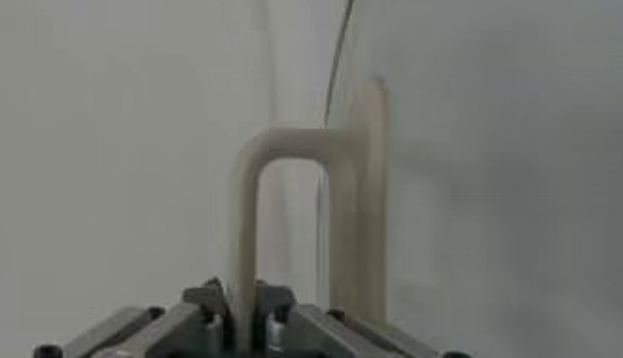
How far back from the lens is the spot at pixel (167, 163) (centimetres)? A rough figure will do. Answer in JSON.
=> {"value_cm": 57}
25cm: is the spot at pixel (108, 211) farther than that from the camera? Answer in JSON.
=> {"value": true}
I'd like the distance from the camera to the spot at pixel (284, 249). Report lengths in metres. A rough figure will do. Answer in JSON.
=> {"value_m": 0.60}
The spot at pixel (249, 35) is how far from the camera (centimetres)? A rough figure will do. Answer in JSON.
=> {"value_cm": 57}
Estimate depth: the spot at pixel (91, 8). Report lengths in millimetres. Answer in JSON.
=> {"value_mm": 536}
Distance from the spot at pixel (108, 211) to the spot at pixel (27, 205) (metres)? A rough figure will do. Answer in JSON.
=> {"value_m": 0.08}
